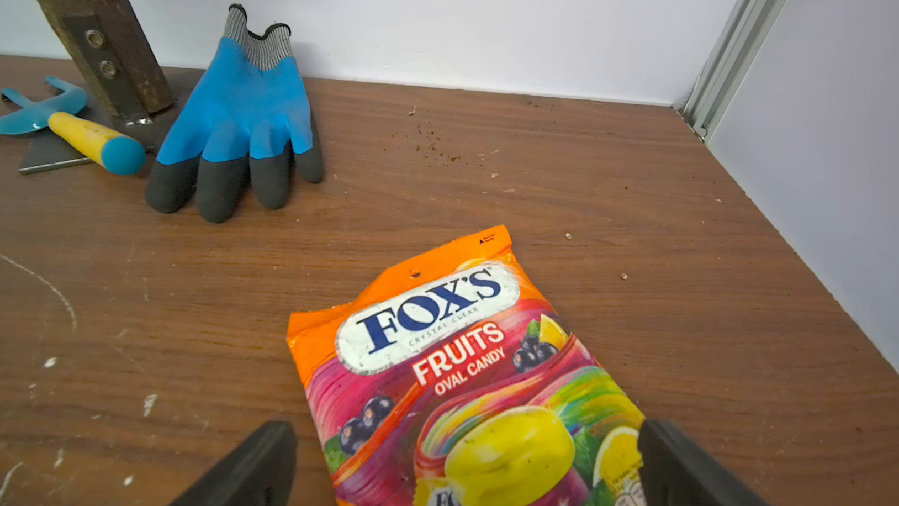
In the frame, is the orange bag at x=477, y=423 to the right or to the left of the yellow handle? right
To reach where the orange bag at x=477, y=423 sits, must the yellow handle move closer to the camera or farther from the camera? closer
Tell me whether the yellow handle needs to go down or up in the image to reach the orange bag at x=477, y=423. down
